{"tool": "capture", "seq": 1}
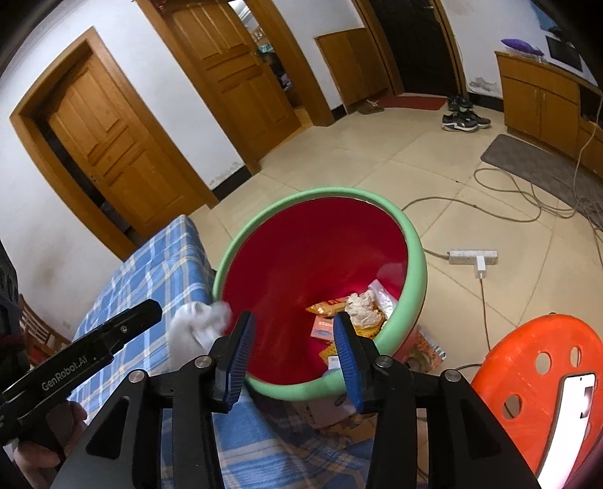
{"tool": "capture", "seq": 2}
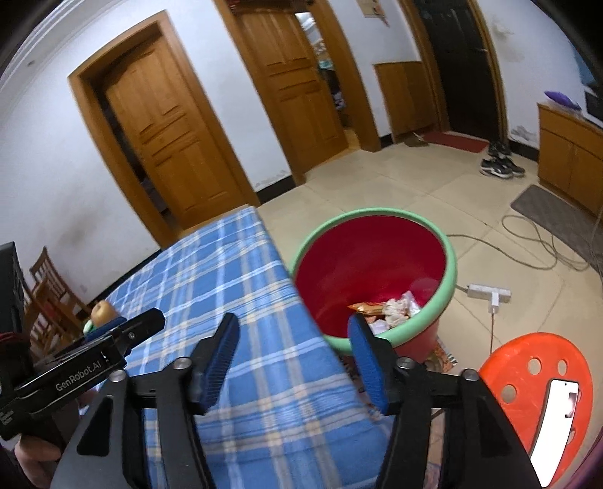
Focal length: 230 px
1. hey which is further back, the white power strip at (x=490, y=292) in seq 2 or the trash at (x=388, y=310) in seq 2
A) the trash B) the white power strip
B
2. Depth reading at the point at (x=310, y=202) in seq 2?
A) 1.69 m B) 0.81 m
A
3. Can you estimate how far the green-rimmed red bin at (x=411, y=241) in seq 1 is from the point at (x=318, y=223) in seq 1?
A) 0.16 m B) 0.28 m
A
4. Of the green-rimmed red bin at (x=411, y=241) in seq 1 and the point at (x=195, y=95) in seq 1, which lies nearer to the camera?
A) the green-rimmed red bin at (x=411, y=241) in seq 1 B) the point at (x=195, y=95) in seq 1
A
